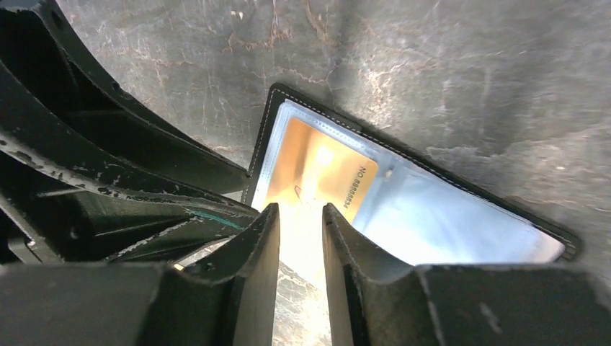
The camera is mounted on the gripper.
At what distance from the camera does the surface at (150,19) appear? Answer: About 21.6 centimeters.
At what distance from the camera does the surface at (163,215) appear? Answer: About 13.4 centimeters.
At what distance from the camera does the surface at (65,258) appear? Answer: About 11.3 centimeters.
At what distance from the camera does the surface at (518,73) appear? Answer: About 11.7 centimeters.
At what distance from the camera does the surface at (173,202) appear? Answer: About 12.4 centimeters.
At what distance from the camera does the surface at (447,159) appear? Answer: About 13.9 centimeters.
